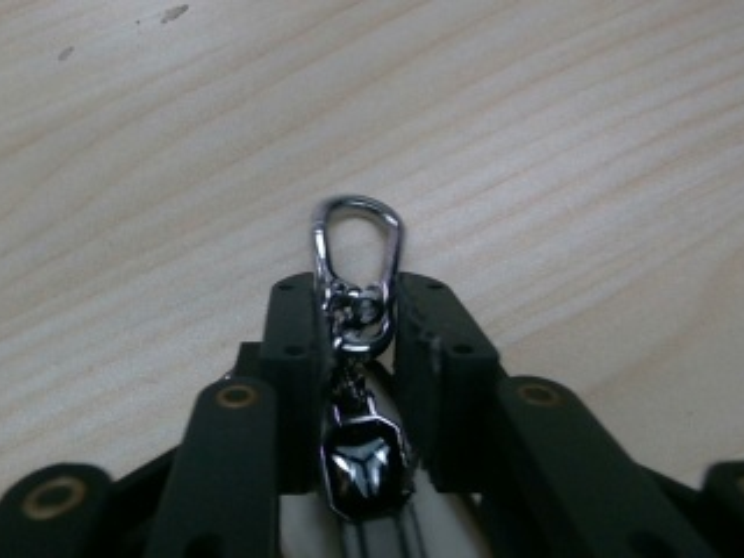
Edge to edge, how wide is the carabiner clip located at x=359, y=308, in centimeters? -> 1.6
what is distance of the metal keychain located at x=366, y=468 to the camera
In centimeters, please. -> 8.7
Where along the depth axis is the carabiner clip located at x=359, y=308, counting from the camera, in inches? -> 4.0
